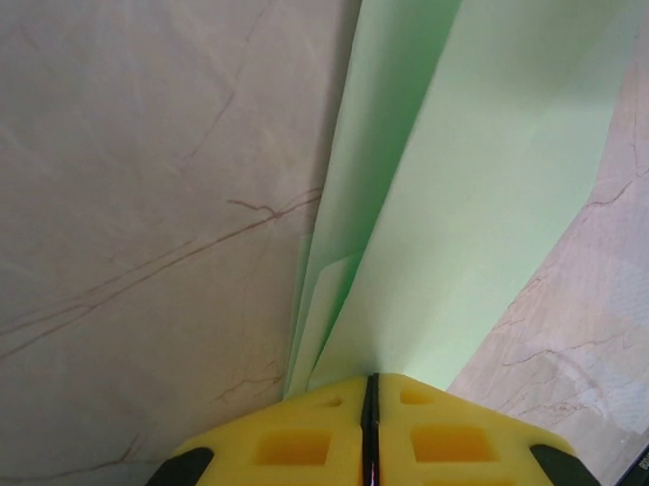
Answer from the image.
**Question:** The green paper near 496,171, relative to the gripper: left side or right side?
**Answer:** Right!

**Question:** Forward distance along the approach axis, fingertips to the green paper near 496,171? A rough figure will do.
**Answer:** The green paper near 496,171: 1 in.

